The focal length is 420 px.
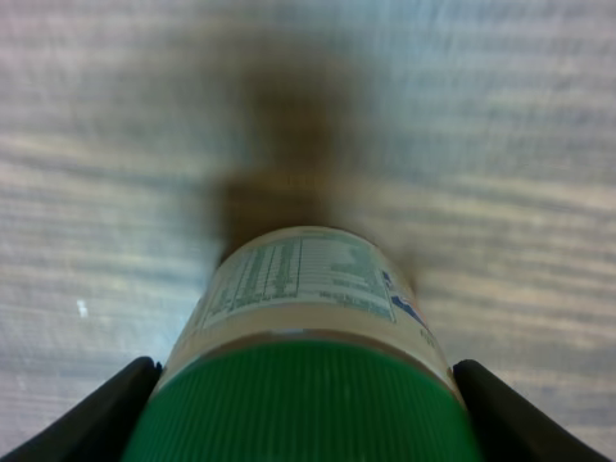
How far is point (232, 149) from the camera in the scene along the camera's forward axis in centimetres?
11.9

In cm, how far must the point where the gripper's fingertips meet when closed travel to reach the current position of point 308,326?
2.9

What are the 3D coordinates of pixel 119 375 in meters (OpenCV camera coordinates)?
(-0.037, 0.029, 0.083)

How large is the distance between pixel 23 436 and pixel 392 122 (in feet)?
0.56

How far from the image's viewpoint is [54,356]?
143 mm

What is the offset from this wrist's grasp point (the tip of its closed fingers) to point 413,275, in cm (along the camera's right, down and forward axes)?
(3.1, -2.0, 3.7)

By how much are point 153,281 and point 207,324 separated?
58 mm

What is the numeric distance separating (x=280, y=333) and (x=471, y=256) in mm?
82

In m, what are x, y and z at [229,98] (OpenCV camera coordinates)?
(-0.022, -0.036, 0.114)

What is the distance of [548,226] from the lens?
0.13 metres

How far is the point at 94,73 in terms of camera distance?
0.11 m

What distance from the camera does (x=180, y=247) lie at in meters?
0.13

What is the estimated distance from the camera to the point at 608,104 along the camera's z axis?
0.375ft

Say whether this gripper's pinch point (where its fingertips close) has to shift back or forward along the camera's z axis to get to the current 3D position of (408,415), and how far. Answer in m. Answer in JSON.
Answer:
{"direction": "back", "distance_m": 0.033}

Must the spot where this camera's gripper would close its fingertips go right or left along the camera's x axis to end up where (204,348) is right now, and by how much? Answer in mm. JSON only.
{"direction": "left", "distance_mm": 21}

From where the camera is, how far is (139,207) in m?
0.12

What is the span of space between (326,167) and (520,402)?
7.6cm

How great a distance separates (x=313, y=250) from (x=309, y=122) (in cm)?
3.7

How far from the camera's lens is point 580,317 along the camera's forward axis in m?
0.14

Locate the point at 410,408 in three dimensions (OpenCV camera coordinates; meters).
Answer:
(0.016, 0.027, 0.063)

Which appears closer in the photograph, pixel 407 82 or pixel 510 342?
pixel 407 82

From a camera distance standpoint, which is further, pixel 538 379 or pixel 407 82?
pixel 538 379

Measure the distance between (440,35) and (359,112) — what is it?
1.14 inches

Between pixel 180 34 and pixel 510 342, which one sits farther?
pixel 510 342

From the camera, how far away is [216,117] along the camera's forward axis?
116 mm

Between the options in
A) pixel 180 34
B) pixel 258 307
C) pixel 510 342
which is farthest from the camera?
pixel 510 342

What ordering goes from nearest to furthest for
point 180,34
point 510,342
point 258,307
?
point 258,307 → point 180,34 → point 510,342
